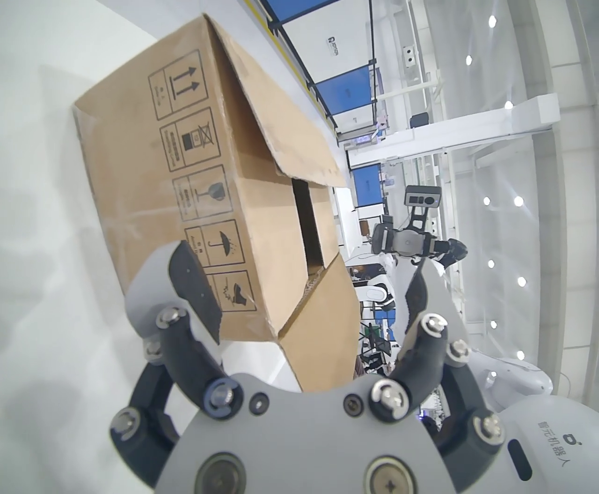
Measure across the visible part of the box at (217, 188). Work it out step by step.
Actual size ≈ 23.1 cm
Endpoints: (167, 37), (268, 340)
Size in pixels = √((268 − 167)² + (340 − 37)²) = 319 px
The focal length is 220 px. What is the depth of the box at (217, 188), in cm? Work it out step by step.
Distance = focal length × actual size / size in pixels = 220 × 23.1 / 319 = 15.9 cm
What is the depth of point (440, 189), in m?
0.422
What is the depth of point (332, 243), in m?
0.393
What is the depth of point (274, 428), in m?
0.052
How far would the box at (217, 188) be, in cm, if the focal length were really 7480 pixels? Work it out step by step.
Distance = focal length × actual size / size in pixels = 7480 × 23.1 / 319 = 541.7 cm
